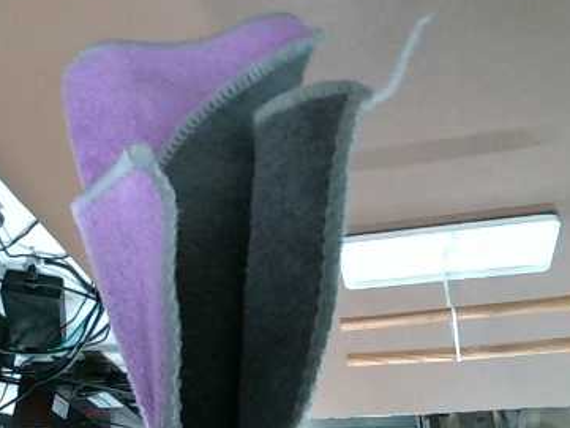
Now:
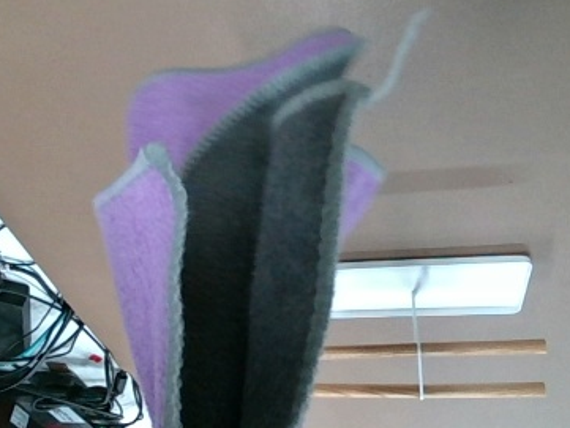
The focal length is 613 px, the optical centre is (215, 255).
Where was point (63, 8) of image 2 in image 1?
[91, 8]
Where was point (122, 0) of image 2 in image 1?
out of view
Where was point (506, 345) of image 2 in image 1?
[535, 302]
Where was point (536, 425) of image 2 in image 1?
[566, 378]
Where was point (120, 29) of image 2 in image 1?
[148, 23]
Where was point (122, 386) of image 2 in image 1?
hidden
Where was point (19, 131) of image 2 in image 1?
[51, 130]
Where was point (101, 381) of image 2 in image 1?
hidden
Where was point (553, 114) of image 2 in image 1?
out of view
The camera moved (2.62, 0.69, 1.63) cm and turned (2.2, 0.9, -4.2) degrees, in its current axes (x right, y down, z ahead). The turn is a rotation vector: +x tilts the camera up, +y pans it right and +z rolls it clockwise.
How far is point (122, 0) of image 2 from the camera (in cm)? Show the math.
Match in image 1: out of view, so can't triangulate
Depth by eye ~ 45.9 cm
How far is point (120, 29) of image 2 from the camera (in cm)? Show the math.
Match in image 1: (148, 23)
Lens distortion: small
With the camera's turn undone = (148, 23) rotated by (-2.2, -0.9, 4.2) degrees = (155, 45)
Parallax in x = 155 - 120 = 35 px
Pixels from centre = 155 - 215 = -60 px
Depth = (focal length * move right - pixels from centre * move ahead) / parallax = (613 * 2.62 - (-60) * 1.63) / 35 = (1606.06 - (-97.8)) / 35 = 1703.86 / 35 = 48.7 cm
